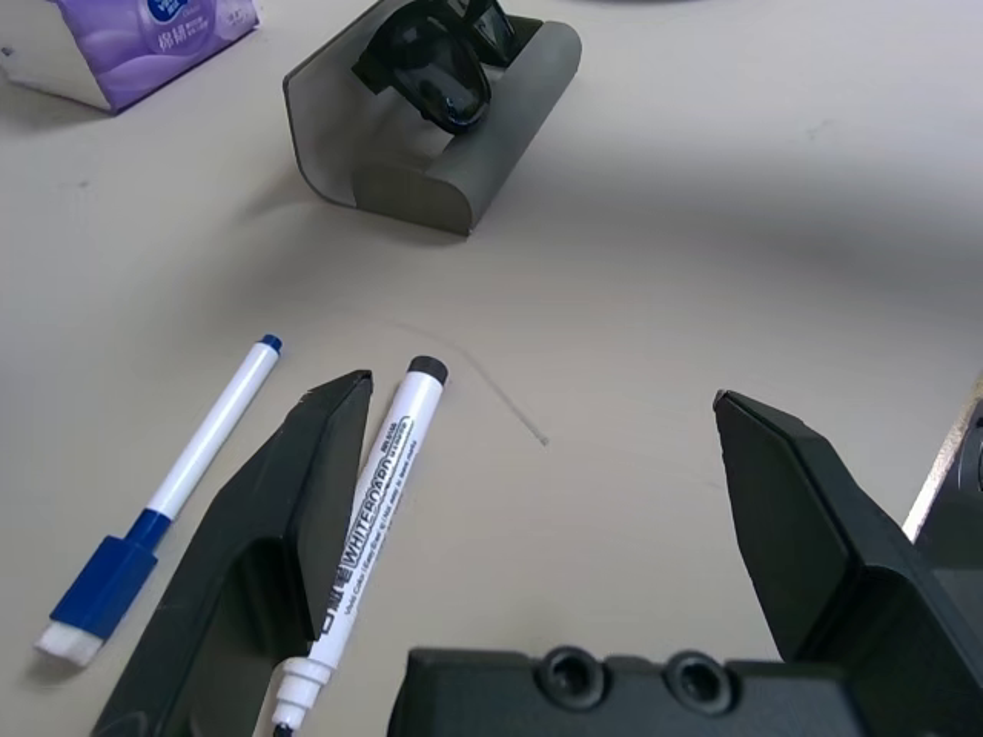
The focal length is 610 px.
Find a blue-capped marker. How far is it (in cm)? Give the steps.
Location: (185, 469)
Edge pixels: (58, 655), (281, 343)
Size in pixels = √((281 - 58)² + (655 - 343)²) = 384 px
Physical size ≈ 12.0 cm
Distance = focal length · physical size / size in pixels = 610 · 12.0 / 384 = 19.1 cm
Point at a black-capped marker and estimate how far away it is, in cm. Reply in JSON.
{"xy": [369, 538], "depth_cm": 18.5}
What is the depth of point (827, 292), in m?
0.249
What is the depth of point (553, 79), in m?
0.324
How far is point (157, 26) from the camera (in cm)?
33.9
